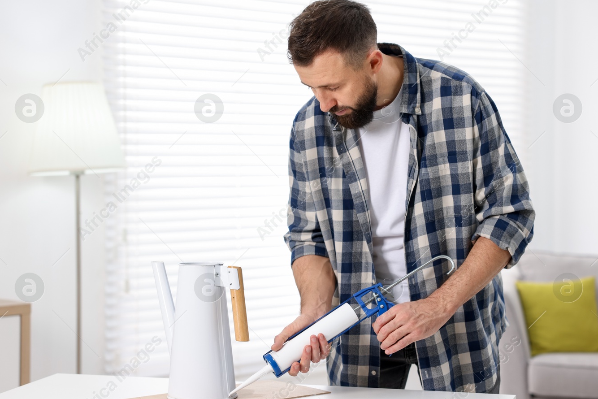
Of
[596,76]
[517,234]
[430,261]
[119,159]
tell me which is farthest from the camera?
[596,76]

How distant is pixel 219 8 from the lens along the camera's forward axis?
3.00m

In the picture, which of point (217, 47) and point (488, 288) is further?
point (217, 47)

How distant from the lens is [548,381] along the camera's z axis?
2931 mm

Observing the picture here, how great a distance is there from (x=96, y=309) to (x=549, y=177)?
3.19 meters

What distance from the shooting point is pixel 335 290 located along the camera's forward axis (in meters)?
1.61

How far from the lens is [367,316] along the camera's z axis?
1263 mm

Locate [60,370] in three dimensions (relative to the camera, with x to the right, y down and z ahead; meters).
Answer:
(-1.00, 0.72, 2.63)

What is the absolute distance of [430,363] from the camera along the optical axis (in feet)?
4.86

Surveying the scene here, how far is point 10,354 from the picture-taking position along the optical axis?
6.94 feet

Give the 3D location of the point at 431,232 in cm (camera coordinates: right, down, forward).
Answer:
(31, 8, 147)

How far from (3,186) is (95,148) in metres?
0.46

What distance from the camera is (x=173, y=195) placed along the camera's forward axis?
2865 mm

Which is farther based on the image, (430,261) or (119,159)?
(119,159)

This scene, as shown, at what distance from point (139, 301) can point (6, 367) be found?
74 centimetres

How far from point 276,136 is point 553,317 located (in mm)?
1673

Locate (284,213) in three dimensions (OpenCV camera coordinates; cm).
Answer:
(-7, 7, 316)

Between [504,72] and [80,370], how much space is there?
320 cm

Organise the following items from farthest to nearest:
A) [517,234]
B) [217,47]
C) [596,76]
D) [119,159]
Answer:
[596,76]
[217,47]
[119,159]
[517,234]

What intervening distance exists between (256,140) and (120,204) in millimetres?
749

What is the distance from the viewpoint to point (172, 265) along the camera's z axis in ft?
9.45

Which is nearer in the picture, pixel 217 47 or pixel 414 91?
pixel 414 91

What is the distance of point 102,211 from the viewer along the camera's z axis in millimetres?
2709
